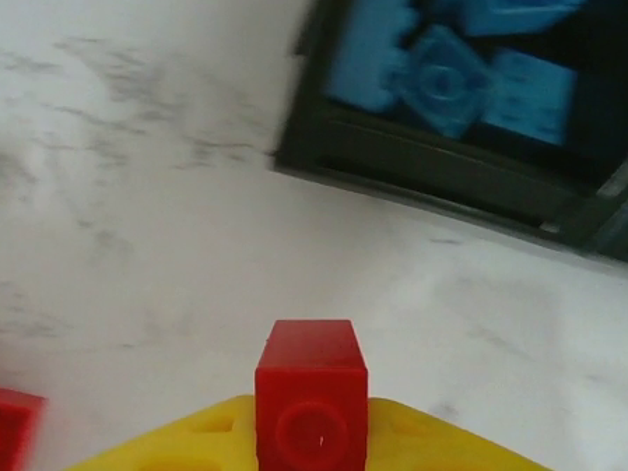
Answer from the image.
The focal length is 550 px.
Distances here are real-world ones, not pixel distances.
Next, the distance between pixel (516,292) and pixel (351,429). Approx. 18.0 centimeters.
Please tell me the depth of pixel (347,431) as seen from the camera. Approx. 7.1 centimeters.
Can you measure pixel (530,285) to pixel (378,69)? Approx. 11.4 centimeters.
Pick the farther one: pixel (516,292) or pixel (378,69). Pixel (516,292).
For pixel (351,429) and pixel (477,66), which is farther from the camera? Pixel (477,66).
How much is the distance from pixel (477,66) to pixel (347,431)? Approx. 17.3 centimeters.
